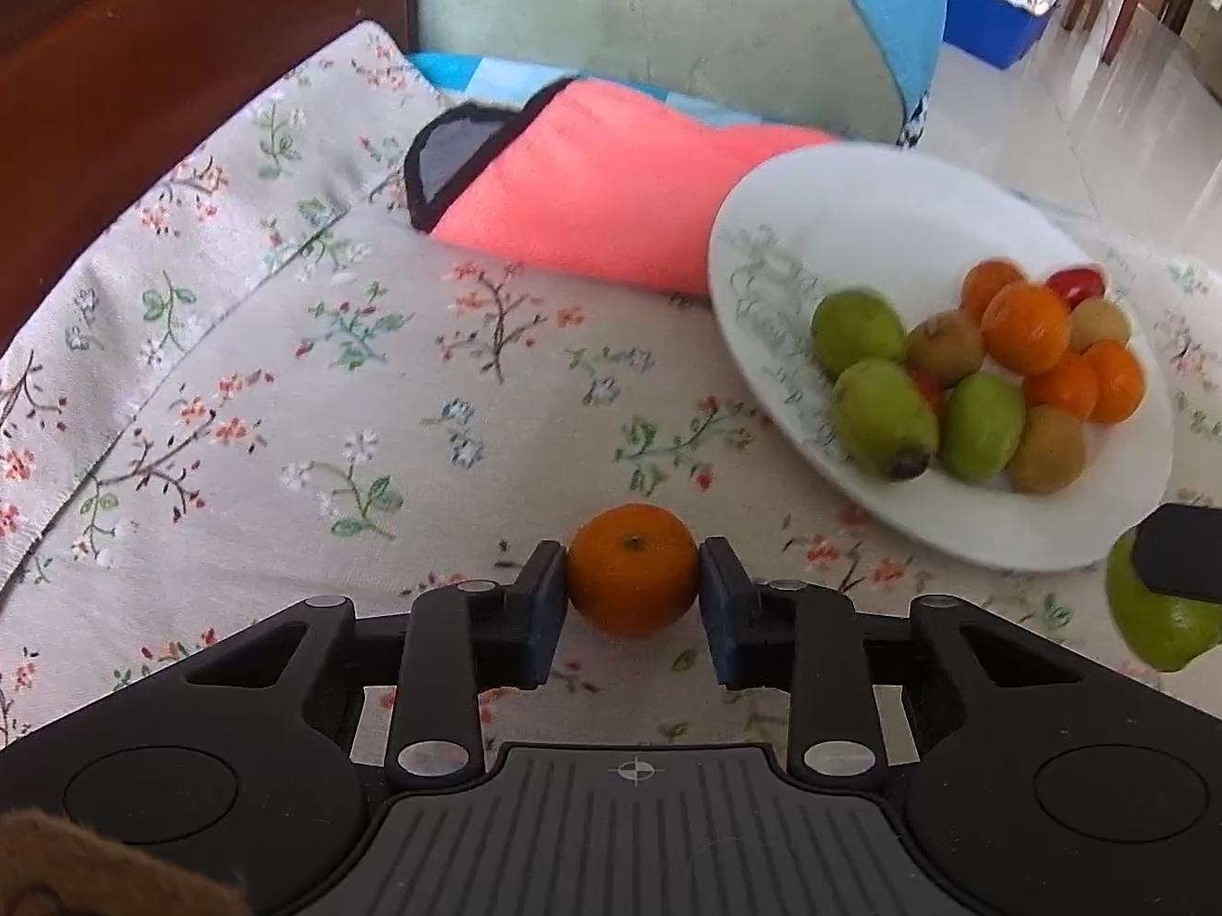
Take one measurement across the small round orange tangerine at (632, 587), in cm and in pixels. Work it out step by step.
Physical span: about 2.8 cm
Endpoints: (632, 503), (632, 637)
Span in the image = 637 - 503 = 134 px
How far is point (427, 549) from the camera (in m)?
0.178
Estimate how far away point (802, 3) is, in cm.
33.0
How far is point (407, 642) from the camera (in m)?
0.083
